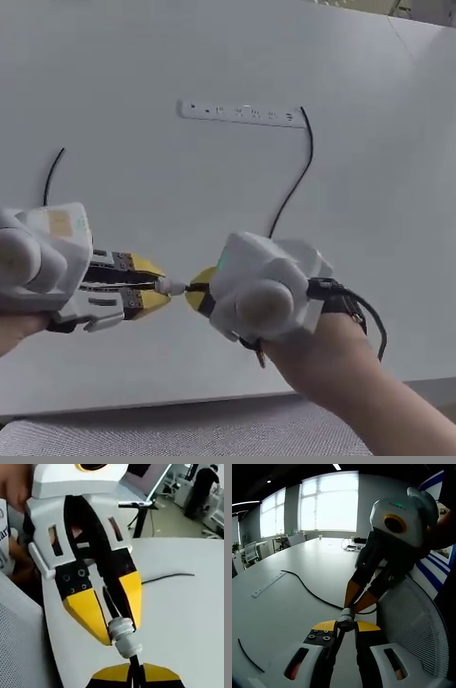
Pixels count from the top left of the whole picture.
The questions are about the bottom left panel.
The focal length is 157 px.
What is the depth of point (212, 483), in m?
2.43
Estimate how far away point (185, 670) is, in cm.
28.0
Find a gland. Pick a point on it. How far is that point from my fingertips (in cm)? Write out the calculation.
Where the fingertips would meet: at (136, 660), depth: about 12.5 cm
Gland: at (124, 633), depth: about 11.6 cm
Ahead = object depth - fingertip depth = 11.6 - 12.5 = -0.9 cm
Right of the fingertips: about -1.0 cm
Down from the fingertips: about -2.7 cm
Straight-line distance = sqrt(ahead^2 + right^2 + down^2) = sqrt((-0.9)^2 + (-1.0)^2 + (-2.7)^2) = 3.0 cm
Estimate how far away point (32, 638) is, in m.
0.24
